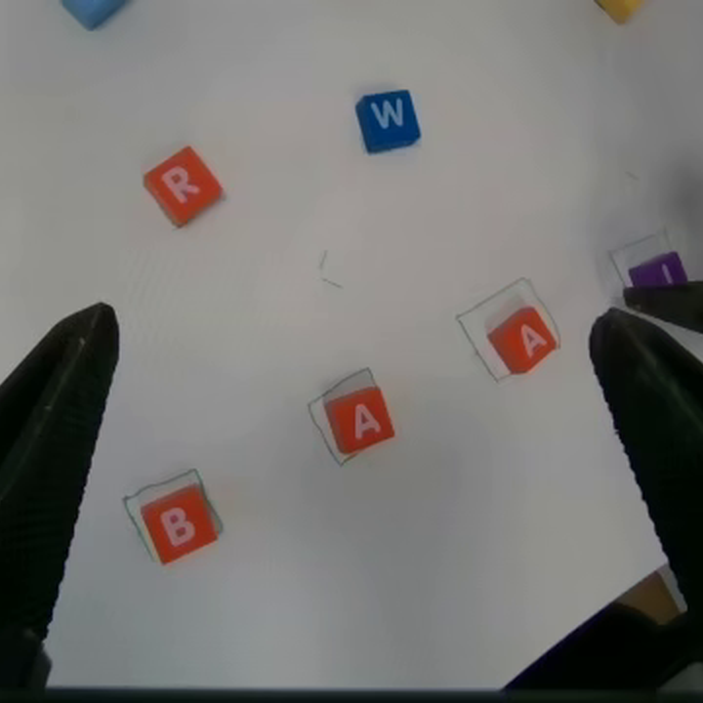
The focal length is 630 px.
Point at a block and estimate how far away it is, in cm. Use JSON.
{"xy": [383, 110], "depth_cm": 36.1}
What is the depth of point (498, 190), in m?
0.396
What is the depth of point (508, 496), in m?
0.381
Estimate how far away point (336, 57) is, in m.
0.372
